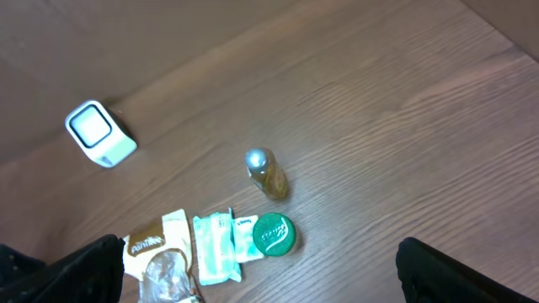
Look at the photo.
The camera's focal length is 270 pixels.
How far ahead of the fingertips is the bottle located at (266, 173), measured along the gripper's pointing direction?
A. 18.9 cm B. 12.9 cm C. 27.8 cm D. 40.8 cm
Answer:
C.
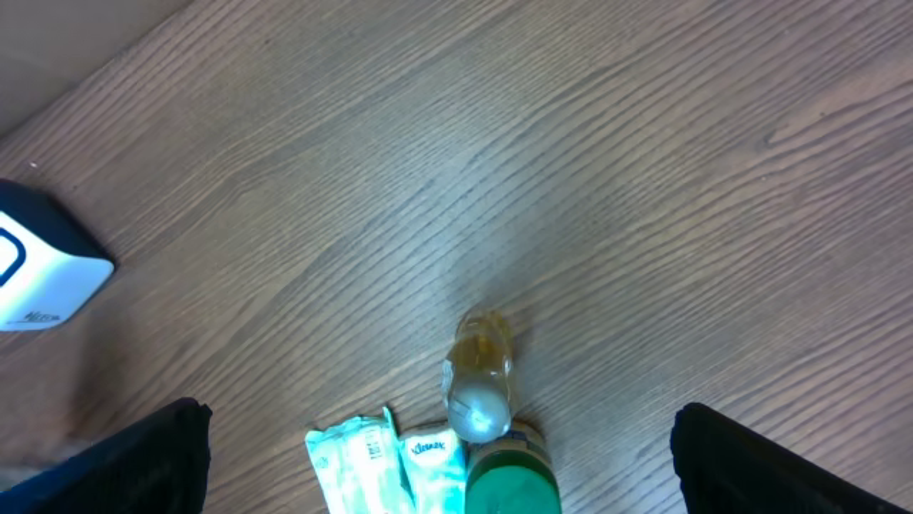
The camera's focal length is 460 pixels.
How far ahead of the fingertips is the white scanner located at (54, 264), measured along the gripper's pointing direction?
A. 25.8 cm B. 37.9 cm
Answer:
A.
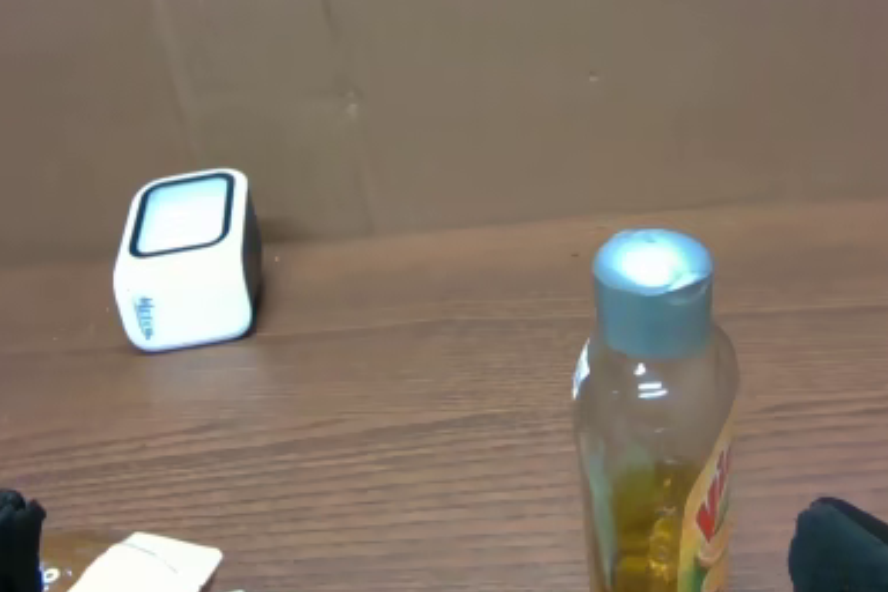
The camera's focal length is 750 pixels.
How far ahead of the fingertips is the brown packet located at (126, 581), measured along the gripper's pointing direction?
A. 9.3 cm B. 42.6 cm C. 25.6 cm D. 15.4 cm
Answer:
D.
